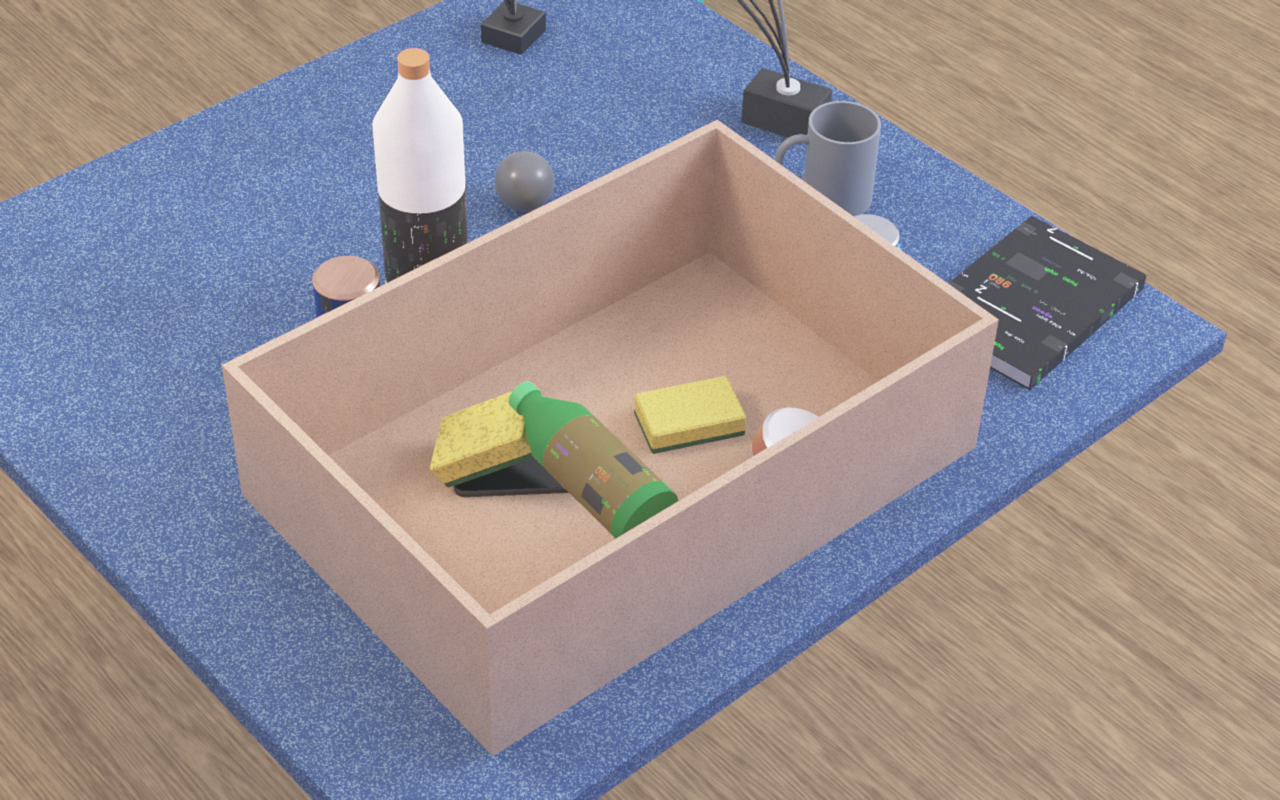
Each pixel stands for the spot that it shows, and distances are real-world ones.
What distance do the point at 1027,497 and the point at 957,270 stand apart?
1.122 m

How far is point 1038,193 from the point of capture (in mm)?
3946

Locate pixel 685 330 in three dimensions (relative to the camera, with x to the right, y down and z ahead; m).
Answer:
(0.048, -0.073, 2.256)

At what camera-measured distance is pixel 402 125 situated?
2088mm

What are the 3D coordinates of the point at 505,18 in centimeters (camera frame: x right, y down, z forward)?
(-16.3, -46.2, 261.5)

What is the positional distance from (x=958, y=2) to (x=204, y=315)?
8.225ft

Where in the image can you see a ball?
(524, 181)

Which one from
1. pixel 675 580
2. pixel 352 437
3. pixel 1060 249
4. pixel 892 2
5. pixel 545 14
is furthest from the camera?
pixel 892 2

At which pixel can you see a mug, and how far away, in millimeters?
[840, 153], 2337 millimeters

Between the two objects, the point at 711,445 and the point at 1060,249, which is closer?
the point at 711,445

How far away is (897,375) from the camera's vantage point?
1968 millimetres

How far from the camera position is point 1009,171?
399.2 centimetres

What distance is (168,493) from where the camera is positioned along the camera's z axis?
2.077 meters

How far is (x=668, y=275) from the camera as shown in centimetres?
231.9

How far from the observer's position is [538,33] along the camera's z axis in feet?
8.645

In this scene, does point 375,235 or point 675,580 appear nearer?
point 675,580

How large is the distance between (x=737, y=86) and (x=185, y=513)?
89.7cm

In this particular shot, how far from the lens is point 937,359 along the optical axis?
6.530ft

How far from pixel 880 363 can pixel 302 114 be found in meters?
0.778
